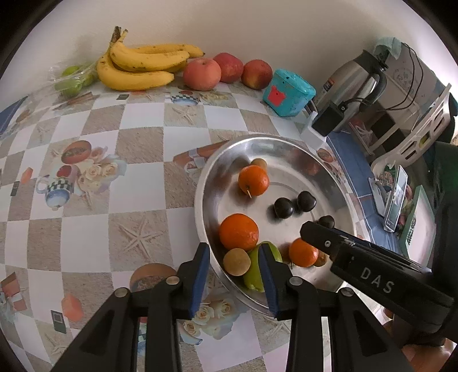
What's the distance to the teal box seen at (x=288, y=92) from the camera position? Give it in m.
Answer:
about 0.277 m
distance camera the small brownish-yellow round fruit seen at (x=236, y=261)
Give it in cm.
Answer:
about 14.0 cm
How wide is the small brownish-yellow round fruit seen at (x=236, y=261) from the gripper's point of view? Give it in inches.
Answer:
about 0.9 in
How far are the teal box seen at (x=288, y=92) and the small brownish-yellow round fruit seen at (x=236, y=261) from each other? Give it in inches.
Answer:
about 12.2 in
